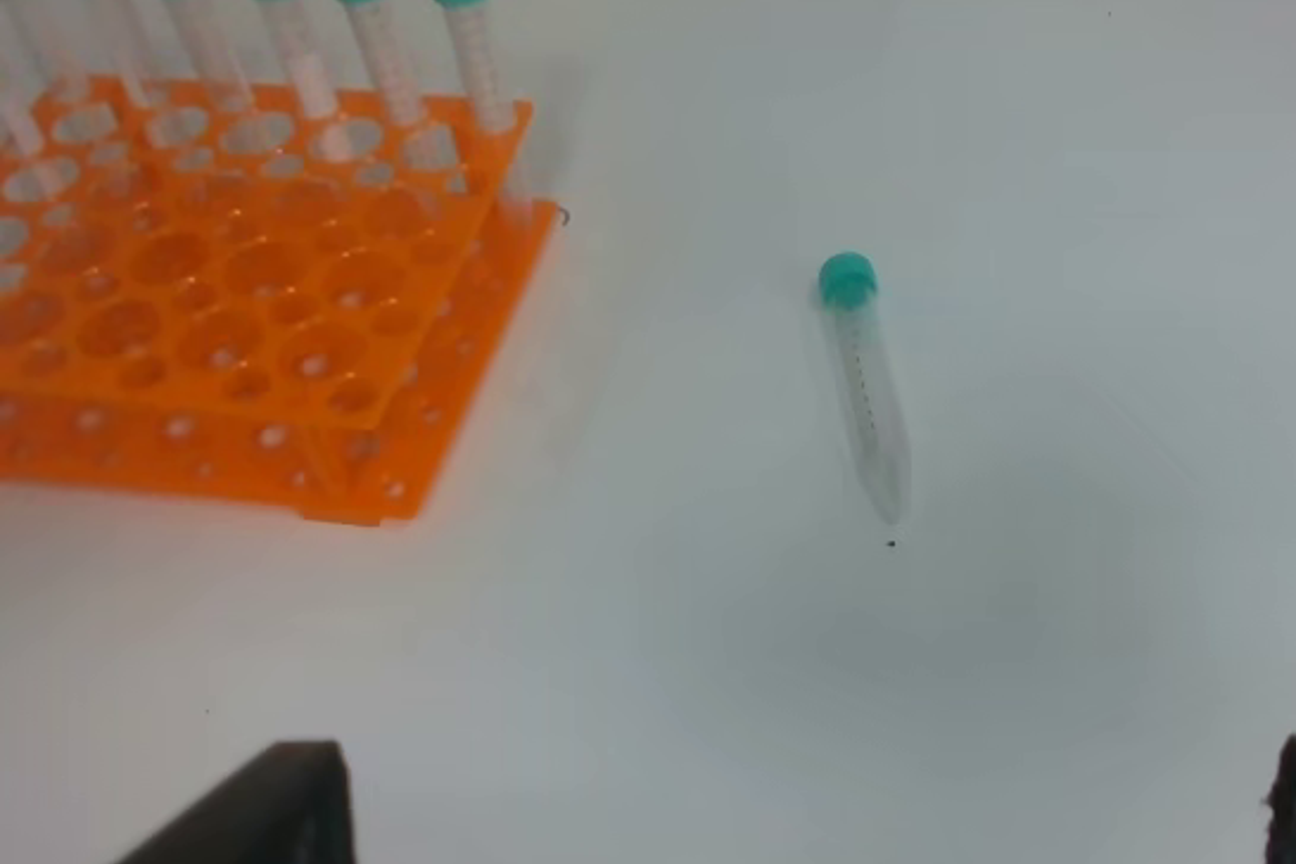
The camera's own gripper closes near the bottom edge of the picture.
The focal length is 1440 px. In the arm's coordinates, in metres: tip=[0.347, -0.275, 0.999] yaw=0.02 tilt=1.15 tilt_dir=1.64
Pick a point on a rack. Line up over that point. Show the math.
Rack: at (226, 326)
Going straight down, the gripper lands: below the picture
Gap right in the picture ~ -0.174 m
Gap up in the picture ~ 0.278 m
Picture right, in the arm's axes = (cos(yaw), sin(yaw)) = (cos(0.02), sin(0.02)) = (1.000, 0.020)
Picture up, in the arm's axes = (-sin(yaw), cos(yaw)) = (-0.020, 1.000)
Move = gap right * picture right + gap up * picture up = -0.174 * (1.000, 0.020) + 0.278 * (-0.020, 1.000) = (-0.180, 0.275) m
New position = tip + move = (0.347, -0.275) + (-0.180, 0.275) = (0.167, 0.000) m
Distance to move = sqrt((-0.180)**2 + 0.275**2) = 0.329 m
Lined up before moving (within 0.02 m)? 0.329 >= 0.02, so no
